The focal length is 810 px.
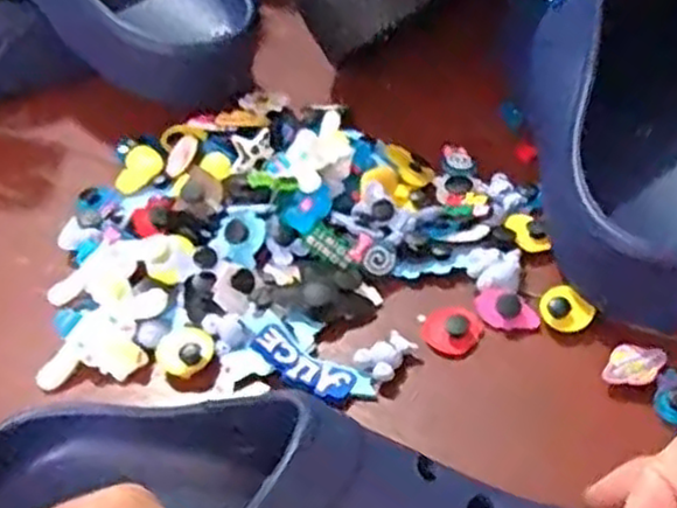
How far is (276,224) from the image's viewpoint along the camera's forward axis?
39.3cm

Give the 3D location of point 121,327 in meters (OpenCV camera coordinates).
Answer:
(-0.093, 0.034, 0.371)

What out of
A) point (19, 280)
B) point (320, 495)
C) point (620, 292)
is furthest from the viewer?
point (19, 280)

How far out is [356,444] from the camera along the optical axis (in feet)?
0.732

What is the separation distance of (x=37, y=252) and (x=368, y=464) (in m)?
0.272

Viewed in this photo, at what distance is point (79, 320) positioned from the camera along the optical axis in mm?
371

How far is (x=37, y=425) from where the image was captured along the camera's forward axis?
0.999 ft

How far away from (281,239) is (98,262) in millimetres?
85

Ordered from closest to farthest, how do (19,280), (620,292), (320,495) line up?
1. (320,495)
2. (620,292)
3. (19,280)

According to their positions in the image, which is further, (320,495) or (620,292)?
(620,292)

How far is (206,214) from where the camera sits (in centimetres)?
42.2

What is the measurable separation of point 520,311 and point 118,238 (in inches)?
7.60

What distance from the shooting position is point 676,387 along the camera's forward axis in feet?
1.043

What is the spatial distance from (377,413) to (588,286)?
0.362 ft

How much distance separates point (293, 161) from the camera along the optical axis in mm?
394

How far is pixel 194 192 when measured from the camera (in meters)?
0.427

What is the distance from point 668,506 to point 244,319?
20.5cm

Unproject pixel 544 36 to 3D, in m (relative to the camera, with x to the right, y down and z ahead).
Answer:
(0.107, -0.111, 0.423)

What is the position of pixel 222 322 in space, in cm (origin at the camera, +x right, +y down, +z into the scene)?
(-5.0, 3.2, 36.9)

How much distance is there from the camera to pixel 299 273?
385 millimetres

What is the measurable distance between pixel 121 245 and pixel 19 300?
0.187 feet
